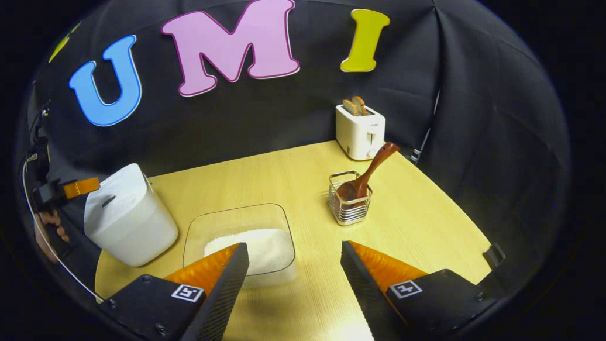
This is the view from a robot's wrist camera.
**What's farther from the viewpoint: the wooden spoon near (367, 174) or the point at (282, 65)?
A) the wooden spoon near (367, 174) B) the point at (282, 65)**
B

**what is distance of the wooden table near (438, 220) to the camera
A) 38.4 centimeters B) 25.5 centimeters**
A

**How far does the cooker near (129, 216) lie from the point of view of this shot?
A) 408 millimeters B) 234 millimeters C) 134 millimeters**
B

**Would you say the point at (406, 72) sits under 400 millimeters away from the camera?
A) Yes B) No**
B

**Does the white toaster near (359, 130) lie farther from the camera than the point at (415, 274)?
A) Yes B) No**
A

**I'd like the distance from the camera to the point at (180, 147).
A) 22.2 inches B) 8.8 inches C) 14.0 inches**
A

